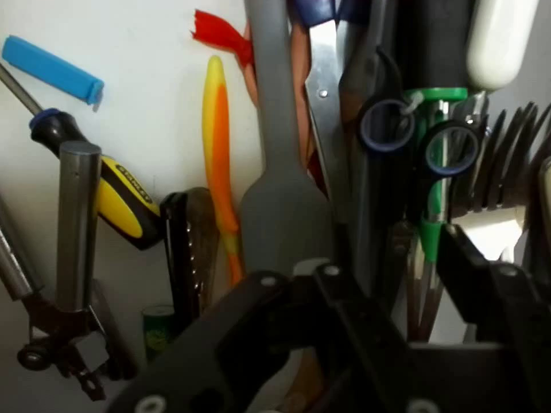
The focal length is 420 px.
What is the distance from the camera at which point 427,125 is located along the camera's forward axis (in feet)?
0.65

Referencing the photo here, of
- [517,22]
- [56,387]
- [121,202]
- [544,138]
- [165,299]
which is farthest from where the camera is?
[56,387]

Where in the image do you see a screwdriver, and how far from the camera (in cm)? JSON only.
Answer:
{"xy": [122, 195], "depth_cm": 24.2}

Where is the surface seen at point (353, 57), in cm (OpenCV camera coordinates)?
(4.1, -7.9, 21.9)

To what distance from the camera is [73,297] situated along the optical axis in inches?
9.97

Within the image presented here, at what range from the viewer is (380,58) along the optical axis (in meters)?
0.19

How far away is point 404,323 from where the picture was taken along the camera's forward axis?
0.24 m

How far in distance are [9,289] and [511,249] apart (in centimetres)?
29.9

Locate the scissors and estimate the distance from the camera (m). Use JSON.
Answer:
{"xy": [385, 147], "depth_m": 0.191}

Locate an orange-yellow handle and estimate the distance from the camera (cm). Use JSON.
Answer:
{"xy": [218, 143], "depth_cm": 24.6}

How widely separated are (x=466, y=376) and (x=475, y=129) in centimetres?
14.3

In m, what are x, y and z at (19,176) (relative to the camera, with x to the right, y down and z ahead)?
(-0.157, -0.018, 0.276)

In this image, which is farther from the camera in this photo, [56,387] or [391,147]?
[56,387]

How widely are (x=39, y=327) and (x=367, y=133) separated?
23.5cm

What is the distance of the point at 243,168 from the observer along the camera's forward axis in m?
0.26

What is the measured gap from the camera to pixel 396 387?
72 millimetres

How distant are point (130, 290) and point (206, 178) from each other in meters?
0.09

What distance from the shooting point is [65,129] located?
24.8 centimetres

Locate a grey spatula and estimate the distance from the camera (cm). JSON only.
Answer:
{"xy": [286, 223], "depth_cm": 24.4}

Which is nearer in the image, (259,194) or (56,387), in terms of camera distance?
(259,194)

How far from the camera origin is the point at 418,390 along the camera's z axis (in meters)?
0.07
